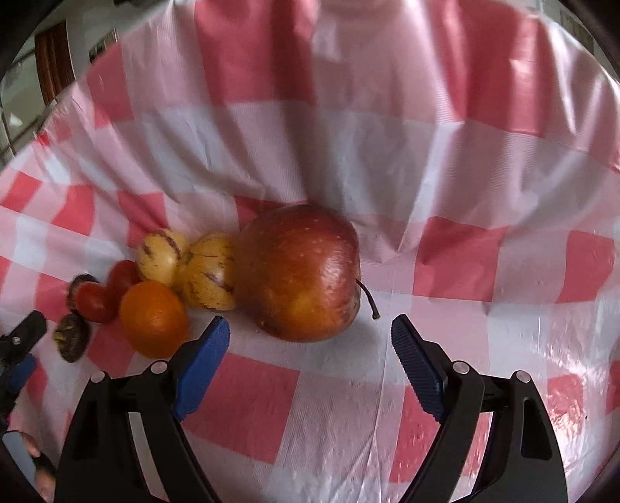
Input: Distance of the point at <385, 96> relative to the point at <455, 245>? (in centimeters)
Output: Approximately 9.8cm.
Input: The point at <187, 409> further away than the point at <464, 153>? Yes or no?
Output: No.
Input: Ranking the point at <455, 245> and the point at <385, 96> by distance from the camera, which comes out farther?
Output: The point at <455, 245> is further away.
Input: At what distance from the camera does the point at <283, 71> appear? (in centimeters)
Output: Depth: 7.6cm.
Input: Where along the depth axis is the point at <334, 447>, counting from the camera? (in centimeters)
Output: Somewhere near 8.7cm.
